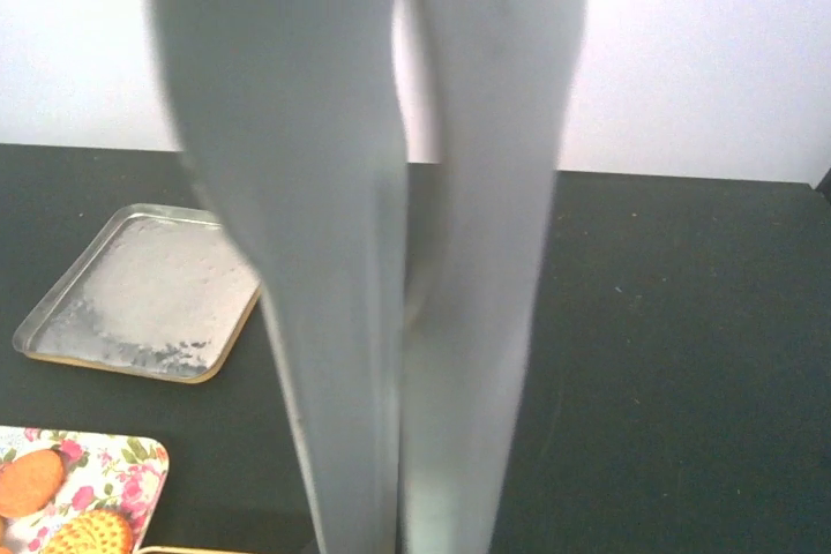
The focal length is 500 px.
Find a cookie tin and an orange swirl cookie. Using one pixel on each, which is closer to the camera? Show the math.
Cookie tin: at (142, 312), depth: about 42.7 cm
Orange swirl cookie: at (95, 533), depth: about 29.4 cm
Depths: 29.4 < 42.7
Closer to the camera: orange swirl cookie
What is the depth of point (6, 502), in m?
0.311
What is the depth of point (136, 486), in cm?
32.4
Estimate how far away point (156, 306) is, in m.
0.431
